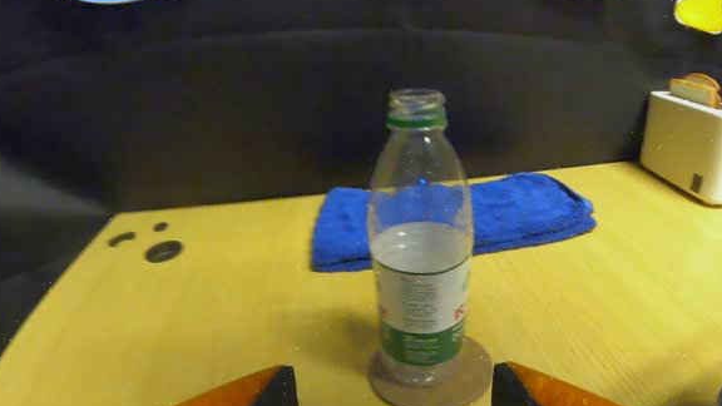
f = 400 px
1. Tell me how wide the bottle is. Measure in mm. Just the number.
58
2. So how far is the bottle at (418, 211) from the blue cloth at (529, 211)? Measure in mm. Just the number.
309
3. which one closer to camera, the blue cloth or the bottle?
bottle
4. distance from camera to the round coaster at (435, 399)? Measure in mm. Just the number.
258
